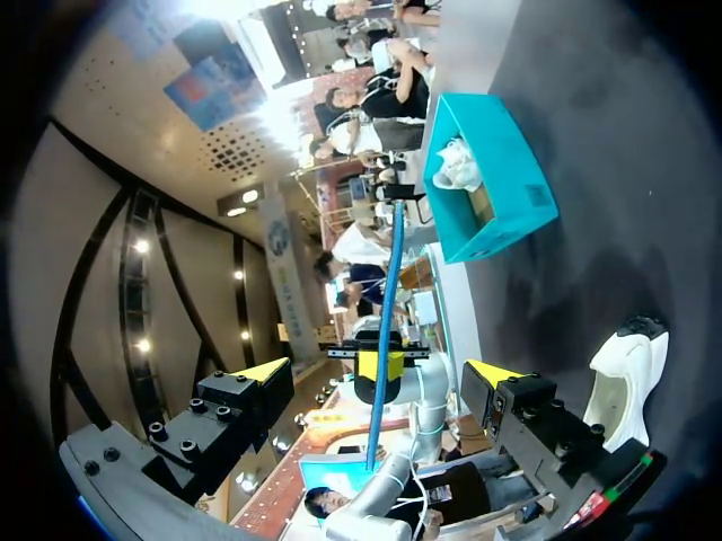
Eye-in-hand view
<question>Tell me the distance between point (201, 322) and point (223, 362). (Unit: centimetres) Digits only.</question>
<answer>108</answer>
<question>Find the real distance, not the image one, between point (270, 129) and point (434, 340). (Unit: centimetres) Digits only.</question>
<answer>571</answer>
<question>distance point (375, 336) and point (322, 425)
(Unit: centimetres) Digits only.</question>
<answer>534</answer>
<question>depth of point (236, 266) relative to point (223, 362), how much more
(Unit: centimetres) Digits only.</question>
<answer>146</answer>
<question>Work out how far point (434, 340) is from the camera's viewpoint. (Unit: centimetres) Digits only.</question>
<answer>150</answer>
